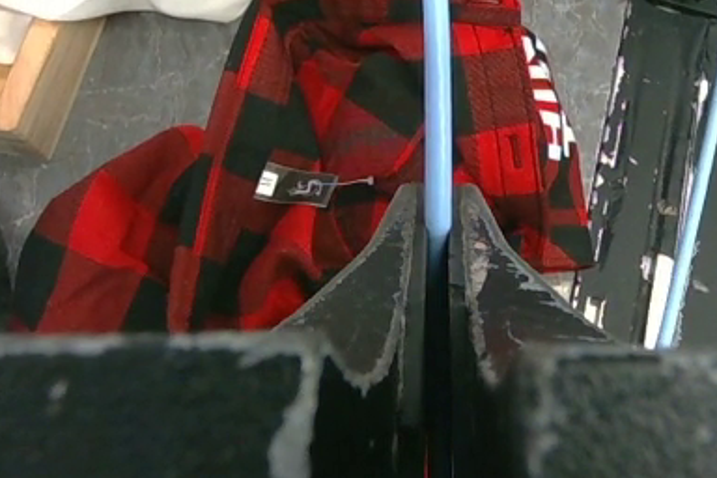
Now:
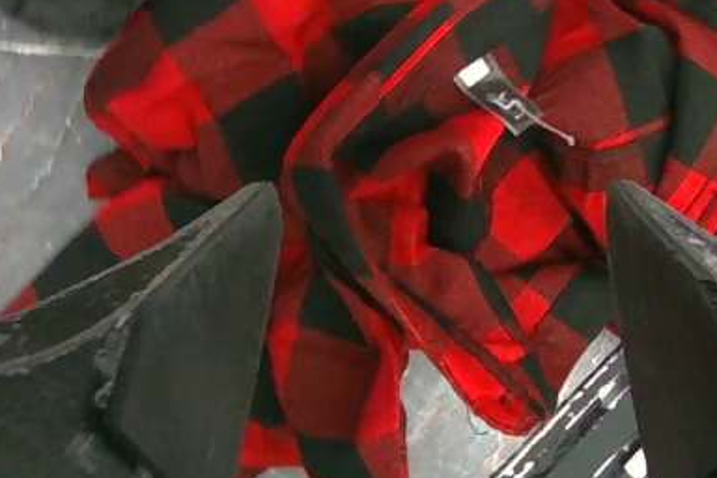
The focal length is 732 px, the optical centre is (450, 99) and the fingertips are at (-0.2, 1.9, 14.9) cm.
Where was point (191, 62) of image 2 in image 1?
[60, 328]
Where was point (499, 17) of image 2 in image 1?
[254, 133]
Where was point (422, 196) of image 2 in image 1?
[300, 294]
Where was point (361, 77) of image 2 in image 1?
[173, 255]
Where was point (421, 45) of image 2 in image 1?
[203, 200]
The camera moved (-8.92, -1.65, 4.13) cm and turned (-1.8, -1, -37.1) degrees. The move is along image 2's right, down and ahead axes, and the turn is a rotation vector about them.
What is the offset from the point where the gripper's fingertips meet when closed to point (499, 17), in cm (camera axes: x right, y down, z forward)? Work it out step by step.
Match in image 1: (254, 133)
Lens distortion: small
Without the rotation = (254, 133) rotated by (1.8, 1, 37.1) degrees = (293, -9)
Disparity in x = 293 - 499 = -206 px
Pixels from centre = 293 - 450 = -157 px
Depth = (focal length * move right - pixels from centre * move ahead) / disparity = (732 * (-8.92) - (-157) * 4.13) / (-206) = (-6529.44 - (-648.41)) / (-206) = -5881.03 / (-206) = 28.5 cm
Right of the camera = (x - centre x) * depth / focal length = (499 - 450) * 28.5 / 732 = 1.9 cm
Down from the camera = (y - centre y) * depth / focal length = (17 - 99) * 28.5 / 732 = -3.2 cm
From the fingertips = (right, down, depth) - fingertips = (1.9, -3.2, 28.5) - (-0.2, 1.9, 14.9) = (2.1, -5.1, 13.6) cm
Between the fingers? no
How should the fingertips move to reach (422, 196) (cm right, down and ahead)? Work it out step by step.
Match in image 1: (300, 294)
Lens distortion: small
Without the rotation = (300, 294) rotated by (1.8, 1, 37.1) degrees = (234, 146)
Disparity in x = 234 - 422 = -188 px
Pixels from centre = 234 - 450 = -216 px
Depth = (focal length * move right - pixels from centre * move ahead) / disparity = (732 * (-8.92) - (-216) * 4.13) / (-188) = (-6529.44 - (-892.08)) / (-188) = -5637.36 / (-188) = 30.0 cm
Right of the camera = (x - centre x) * depth / focal length = (422 - 450) * 30.0 / 732 = -1.1 cm
Down from the camera = (y - centre y) * depth / focal length = (196 - 99) * 30.0 / 732 = 4.0 cm
From the fingertips = (right, down, depth) - fingertips = (-1.1, 4.0, 30.0) - (-0.2, 1.9, 14.9) = (-0.9, 2.1, 15.1) cm
Between the fingers? no
